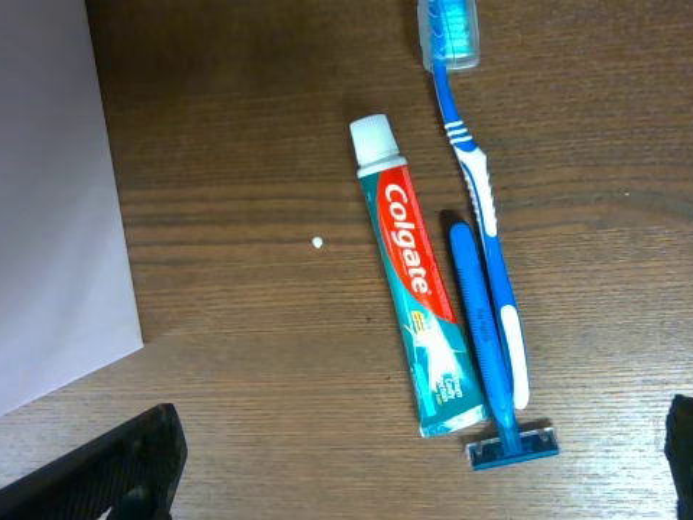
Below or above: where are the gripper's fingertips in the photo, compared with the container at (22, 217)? Below
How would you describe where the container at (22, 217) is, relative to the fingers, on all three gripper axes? 14.0 centimeters left, then 1.5 centimeters up, then 8.6 centimeters forward
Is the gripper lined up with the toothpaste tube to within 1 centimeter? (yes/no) No
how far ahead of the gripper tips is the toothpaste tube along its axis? 10.5 centimeters
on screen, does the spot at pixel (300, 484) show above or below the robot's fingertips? Below
